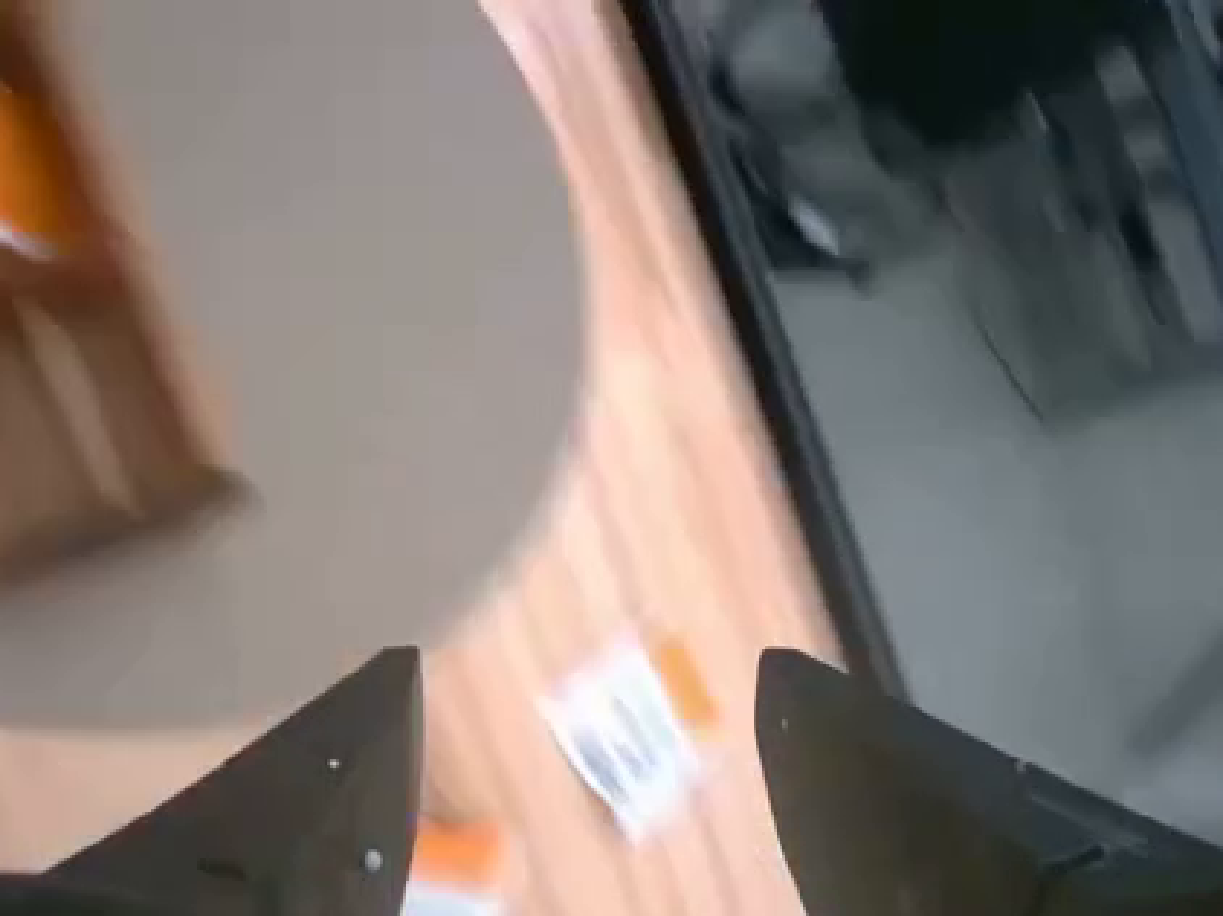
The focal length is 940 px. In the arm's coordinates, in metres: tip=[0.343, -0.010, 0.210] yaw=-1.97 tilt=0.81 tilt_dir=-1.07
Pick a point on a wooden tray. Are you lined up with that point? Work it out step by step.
Wooden tray: pixel (36, 392)
Going straight down, the gripper lands at: (153, 731)
Gap right in the image ≈ -0.046 m
Gap up in the image ≈ 0.100 m
Image right, in the arm's axes = (cos(yaw), sin(yaw)) = (cos(-1.97), sin(-1.97)) = (-0.389, -0.921)
Image up, in the arm's axes = (-sin(yaw), cos(yaw)) = (0.921, -0.389)
Move = gap right * image right + gap up * image up = -0.046 * (-0.389, -0.921) + 0.100 * (0.921, -0.389) = (0.110, 0.003) m
New position = tip + move = (0.343, -0.010) + (0.110, 0.003) = (0.453, -0.007) m
Length of the move = sqrt(0.110^2 + 0.003^2) = 0.110 m
Lined up (within 0.02 m)? 0.110 >= 0.02, so no
